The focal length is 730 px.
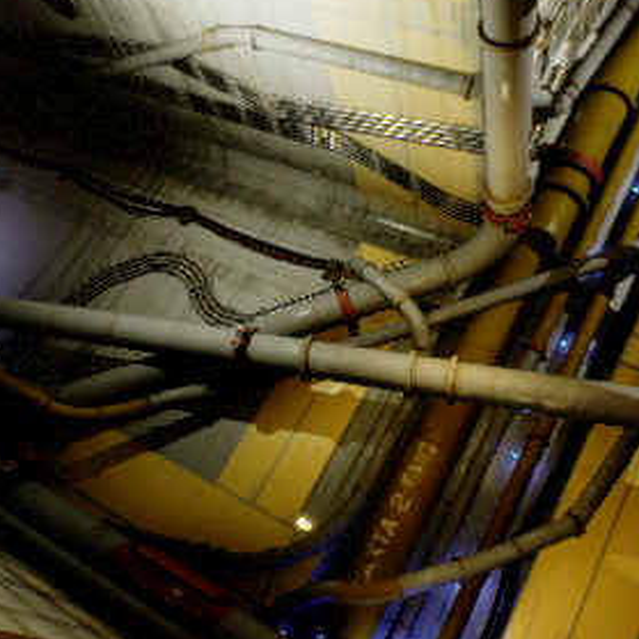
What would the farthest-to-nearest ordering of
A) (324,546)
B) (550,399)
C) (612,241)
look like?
(612,241), (324,546), (550,399)

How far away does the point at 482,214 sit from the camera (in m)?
10.7

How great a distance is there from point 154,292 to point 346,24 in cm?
561

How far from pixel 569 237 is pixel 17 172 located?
10531 mm

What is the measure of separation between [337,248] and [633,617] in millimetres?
6656

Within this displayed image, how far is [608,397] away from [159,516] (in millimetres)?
6226

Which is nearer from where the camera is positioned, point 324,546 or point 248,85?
point 324,546

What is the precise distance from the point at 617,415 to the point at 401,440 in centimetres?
314

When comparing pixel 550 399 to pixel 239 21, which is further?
pixel 239 21

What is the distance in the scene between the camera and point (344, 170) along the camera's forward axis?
11.8 metres

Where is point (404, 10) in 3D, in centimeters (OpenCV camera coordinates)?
(96, -351, 830)

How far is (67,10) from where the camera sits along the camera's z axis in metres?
11.8

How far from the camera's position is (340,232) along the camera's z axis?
1217 centimetres

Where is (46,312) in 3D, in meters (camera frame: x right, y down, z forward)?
(-4.13, -0.10, 11.06)

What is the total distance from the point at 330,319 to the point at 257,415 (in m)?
1.80

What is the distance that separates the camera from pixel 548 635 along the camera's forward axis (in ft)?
28.5

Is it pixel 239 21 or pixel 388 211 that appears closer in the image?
pixel 239 21

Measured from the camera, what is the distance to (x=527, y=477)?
9680 millimetres

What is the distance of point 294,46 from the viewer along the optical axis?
942cm

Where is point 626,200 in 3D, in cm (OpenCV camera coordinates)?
(494, -192, 1184)

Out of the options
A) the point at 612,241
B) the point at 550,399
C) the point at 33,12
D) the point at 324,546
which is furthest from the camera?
the point at 33,12

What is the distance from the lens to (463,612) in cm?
903

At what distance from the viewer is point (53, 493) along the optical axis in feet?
31.9
